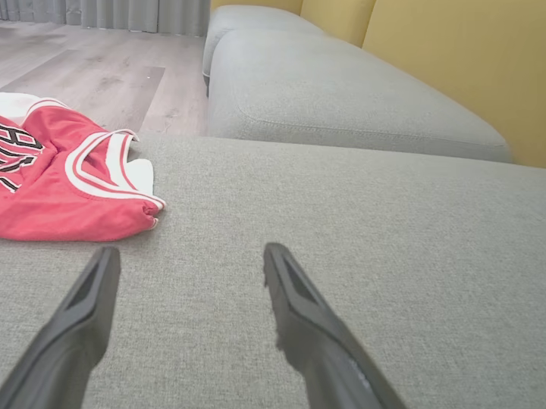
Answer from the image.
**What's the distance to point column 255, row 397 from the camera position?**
approximately 7.5 in

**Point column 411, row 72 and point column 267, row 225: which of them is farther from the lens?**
point column 411, row 72

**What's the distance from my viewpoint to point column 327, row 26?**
approximately 81.8 in

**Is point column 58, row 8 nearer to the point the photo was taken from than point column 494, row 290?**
no

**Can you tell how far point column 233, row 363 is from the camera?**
approximately 8.0 in

